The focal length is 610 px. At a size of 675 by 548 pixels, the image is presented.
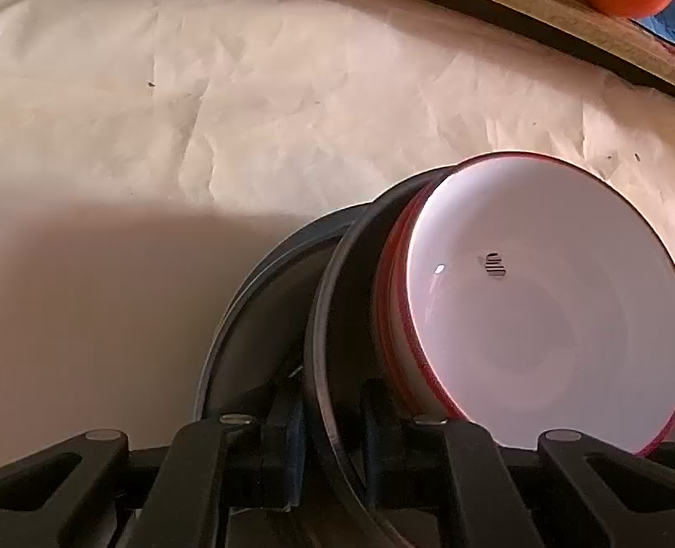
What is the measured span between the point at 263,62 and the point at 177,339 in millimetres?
133

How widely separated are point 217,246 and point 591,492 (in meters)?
0.16

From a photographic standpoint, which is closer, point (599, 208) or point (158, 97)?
point (599, 208)

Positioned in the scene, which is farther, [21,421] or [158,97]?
[158,97]

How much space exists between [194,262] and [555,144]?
8.35 inches

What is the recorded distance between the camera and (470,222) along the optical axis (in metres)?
0.16

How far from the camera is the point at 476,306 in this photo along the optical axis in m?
0.17

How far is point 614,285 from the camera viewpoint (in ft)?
0.56

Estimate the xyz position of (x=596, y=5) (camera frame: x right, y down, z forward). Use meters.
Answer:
(0.132, -0.135, 0.270)

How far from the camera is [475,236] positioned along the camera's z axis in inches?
6.49

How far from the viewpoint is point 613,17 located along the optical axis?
28.0 cm

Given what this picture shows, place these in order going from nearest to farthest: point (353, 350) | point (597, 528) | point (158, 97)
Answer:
point (597, 528), point (353, 350), point (158, 97)

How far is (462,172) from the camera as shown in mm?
154

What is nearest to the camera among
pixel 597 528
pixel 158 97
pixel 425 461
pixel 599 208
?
pixel 597 528

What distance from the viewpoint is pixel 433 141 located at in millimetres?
276

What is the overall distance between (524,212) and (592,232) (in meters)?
0.02

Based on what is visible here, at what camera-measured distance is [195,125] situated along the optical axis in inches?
9.01

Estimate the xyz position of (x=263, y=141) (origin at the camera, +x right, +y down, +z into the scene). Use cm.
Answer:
(-2.9, -5.3, 23.8)

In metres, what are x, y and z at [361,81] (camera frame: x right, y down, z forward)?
(0.011, -0.089, 0.274)

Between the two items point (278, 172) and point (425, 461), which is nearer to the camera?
point (425, 461)

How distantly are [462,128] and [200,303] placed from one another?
16.2 centimetres

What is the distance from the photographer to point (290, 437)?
4.42 inches

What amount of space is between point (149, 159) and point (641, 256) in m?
0.17
